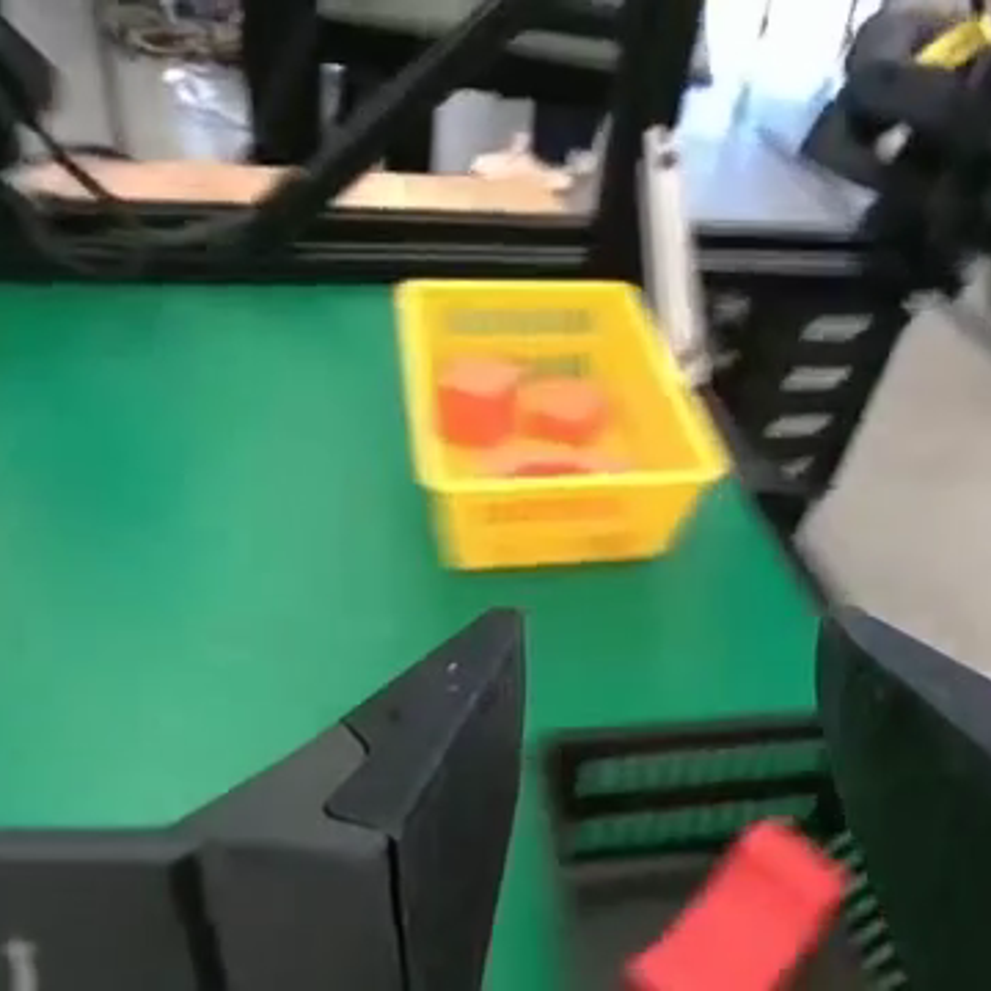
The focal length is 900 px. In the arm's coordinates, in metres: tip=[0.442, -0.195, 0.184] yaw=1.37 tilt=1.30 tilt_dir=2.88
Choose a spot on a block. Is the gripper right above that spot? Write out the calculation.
Block: pixel (480, 381)
Where the gripper would land: below the picture
Error right in the picture: about -0.037 m
Error up in the picture: about 0.288 m
Picture right, in the arm's axes = (cos(yaw), sin(yaw)) = (cos(1.37), sin(1.37)) = (0.199, 0.980)
Picture up, in the arm's axes = (-sin(yaw), cos(yaw)) = (-0.980, 0.199)
Move = error right * picture right + error up * picture up = -0.037 * (0.199, 0.980) + 0.288 * (-0.980, 0.199) = (-0.290, 0.021) m
New position = tip + move = (0.442, -0.195) + (-0.290, 0.021) = (0.152, -0.174) m
Length of the move = sqrt((-0.290)^2 + 0.021^2) = 0.291 m
Lined up (within 0.02 m)? 0.291 >= 0.02, so no
